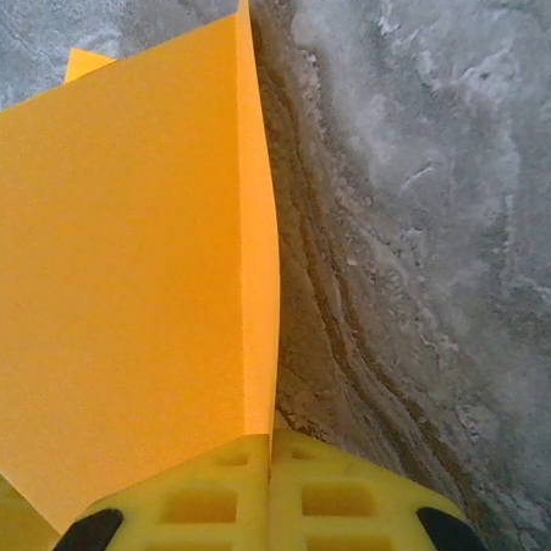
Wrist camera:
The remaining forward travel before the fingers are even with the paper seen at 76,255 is 2.3 centimeters.
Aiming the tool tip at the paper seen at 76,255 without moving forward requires 4.0 centimeters left and 3.3 centimeters up.
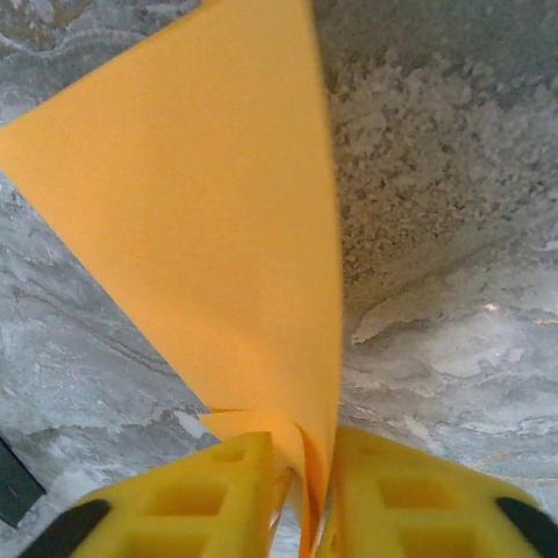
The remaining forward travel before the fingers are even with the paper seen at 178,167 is 1.3 centimeters.
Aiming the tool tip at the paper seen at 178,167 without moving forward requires 2.2 centimeters left and 5.5 centimeters up.
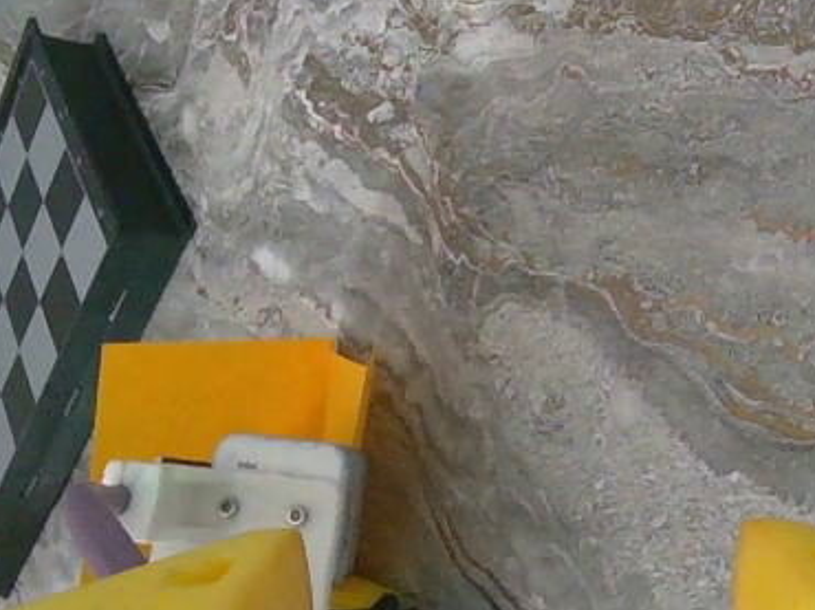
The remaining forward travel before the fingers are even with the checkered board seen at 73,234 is 33.7 centimeters.
